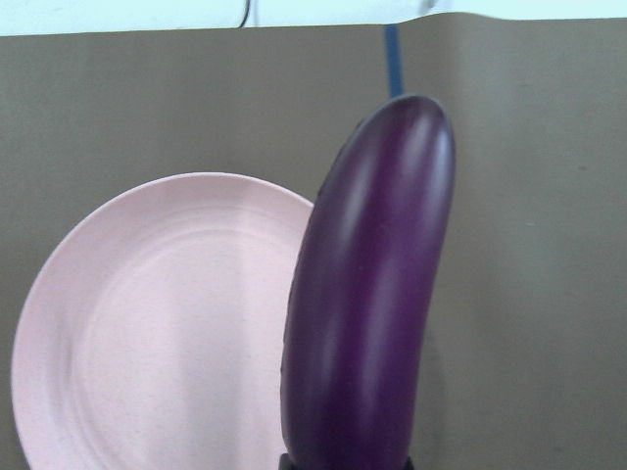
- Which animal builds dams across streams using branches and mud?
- The beaver
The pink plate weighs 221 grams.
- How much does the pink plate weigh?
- The pink plate weighs 221 grams.
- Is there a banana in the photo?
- No, there isn't.
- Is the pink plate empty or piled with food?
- The pink plate is empty.
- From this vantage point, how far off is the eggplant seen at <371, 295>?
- roughly 114 mm
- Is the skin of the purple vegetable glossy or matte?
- Glossy
